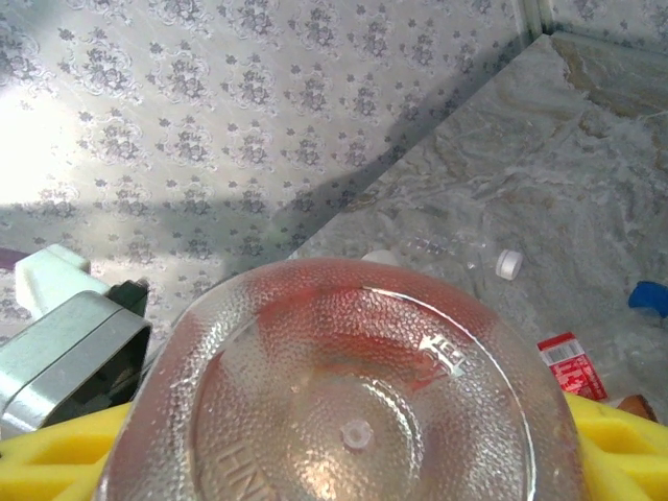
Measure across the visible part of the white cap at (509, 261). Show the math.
True size ≈ 3.2 cm
Endpoints: (503, 278), (514, 251)
Size in the image = √((514 − 503)² + (278 − 251)²) = 29 px
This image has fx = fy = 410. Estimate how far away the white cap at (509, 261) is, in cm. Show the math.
Depth = focal length × true size / size in the image = 410 × 3.2 / 29 = 45.2 cm
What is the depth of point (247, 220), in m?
0.66
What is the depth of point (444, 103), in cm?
68.9
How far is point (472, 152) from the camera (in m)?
0.59
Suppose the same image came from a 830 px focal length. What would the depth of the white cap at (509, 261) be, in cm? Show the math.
Depth = focal length × true size / size in the image = 830 × 3.2 / 29 = 91.6 cm
